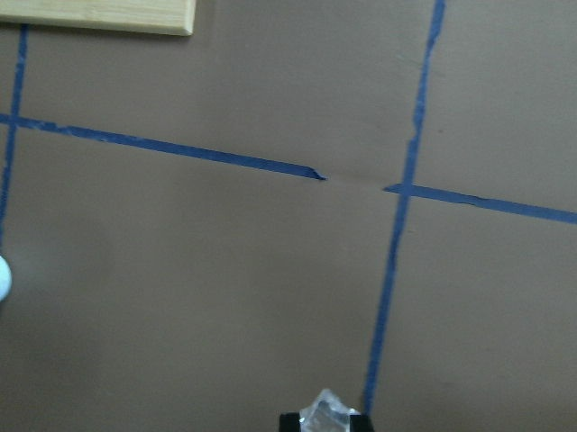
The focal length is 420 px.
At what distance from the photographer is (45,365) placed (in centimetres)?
42.7

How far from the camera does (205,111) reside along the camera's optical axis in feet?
1.314

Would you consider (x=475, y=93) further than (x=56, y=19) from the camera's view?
No

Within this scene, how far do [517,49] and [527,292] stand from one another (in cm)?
21.8

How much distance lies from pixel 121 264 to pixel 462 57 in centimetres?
37.8

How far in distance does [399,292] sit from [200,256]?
19.2 centimetres

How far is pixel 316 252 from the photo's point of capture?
393mm

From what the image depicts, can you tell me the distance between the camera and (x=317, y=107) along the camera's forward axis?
0.389 metres

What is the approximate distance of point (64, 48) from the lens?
0.413 meters

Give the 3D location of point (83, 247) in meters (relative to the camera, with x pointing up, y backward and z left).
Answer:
(-0.033, -0.418, 0.207)

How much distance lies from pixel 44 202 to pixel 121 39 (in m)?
0.180

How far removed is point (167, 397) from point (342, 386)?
0.568 feet

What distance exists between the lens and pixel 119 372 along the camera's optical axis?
418mm

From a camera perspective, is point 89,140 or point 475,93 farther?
point 89,140

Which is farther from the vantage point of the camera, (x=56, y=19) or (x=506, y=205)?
(x=56, y=19)

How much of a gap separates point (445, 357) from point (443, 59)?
10.73 inches

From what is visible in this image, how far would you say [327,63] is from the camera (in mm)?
387

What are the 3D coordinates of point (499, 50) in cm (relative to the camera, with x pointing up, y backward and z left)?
(14.6, -37.1, -18.7)

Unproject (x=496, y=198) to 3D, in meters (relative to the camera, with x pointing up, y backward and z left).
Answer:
(0.015, -0.375, -0.186)

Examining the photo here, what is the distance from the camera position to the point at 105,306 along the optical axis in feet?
1.370

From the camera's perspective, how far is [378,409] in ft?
1.285
